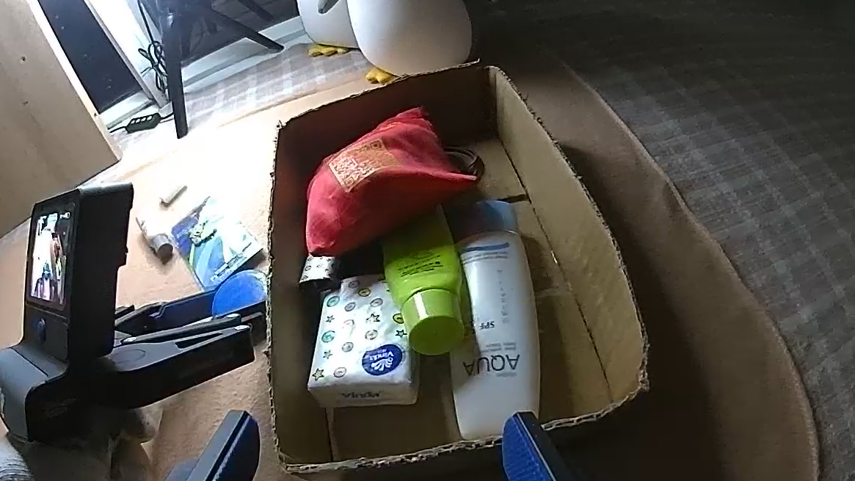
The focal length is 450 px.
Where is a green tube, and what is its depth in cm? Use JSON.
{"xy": [423, 270], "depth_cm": 24.1}
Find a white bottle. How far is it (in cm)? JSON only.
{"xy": [496, 363], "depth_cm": 21.0}
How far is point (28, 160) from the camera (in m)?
0.494
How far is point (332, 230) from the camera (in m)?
0.258
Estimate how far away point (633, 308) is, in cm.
17.9
